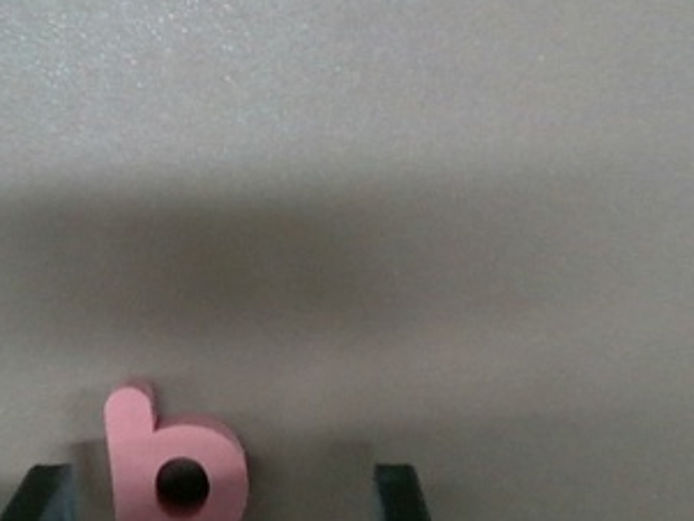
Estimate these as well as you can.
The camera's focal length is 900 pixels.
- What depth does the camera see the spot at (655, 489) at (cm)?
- 19.2 centimeters
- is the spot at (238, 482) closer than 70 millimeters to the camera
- Nope
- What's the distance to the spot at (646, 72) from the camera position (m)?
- 0.179 meters
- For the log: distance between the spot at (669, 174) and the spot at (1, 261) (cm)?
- 13.2 centimeters
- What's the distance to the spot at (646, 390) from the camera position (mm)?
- 189 millimeters
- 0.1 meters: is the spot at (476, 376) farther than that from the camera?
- Yep
